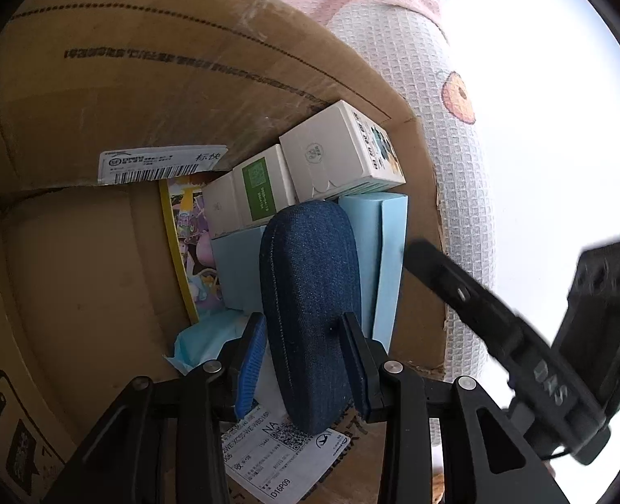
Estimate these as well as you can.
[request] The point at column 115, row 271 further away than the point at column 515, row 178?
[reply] No
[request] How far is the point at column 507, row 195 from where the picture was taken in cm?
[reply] 22.7 cm
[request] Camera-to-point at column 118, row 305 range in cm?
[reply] 14.5 cm
